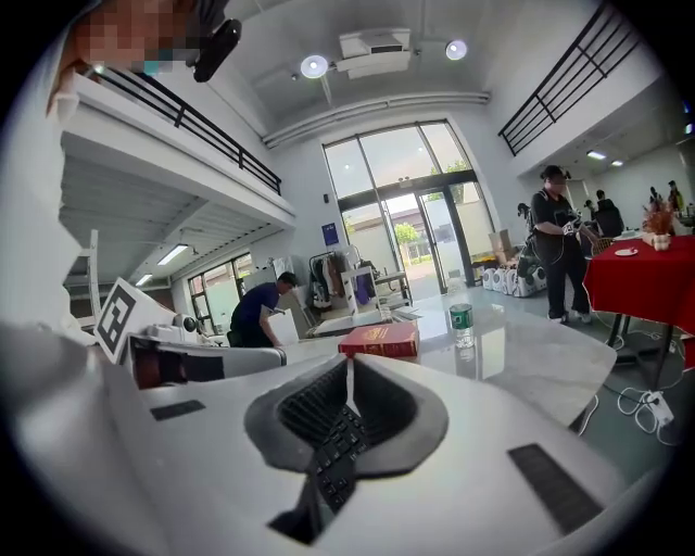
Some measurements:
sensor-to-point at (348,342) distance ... 0.56 metres
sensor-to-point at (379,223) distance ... 3.44 metres
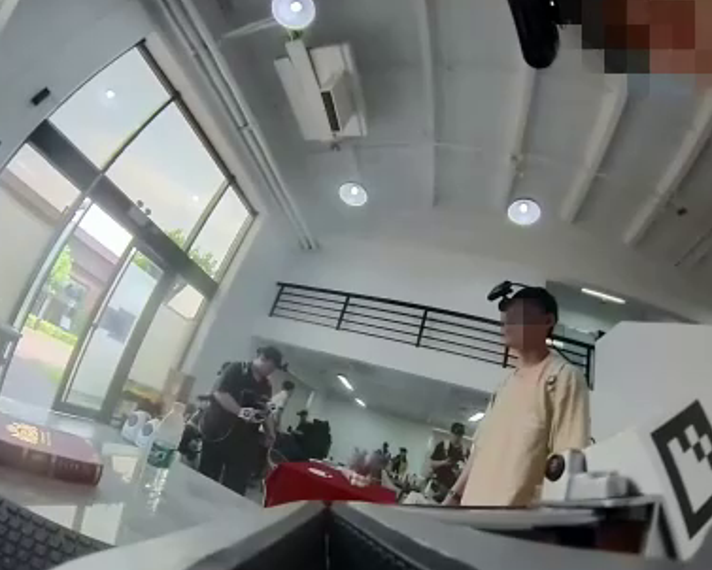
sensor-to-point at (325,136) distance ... 4.26 metres
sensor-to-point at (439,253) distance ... 5.45 metres
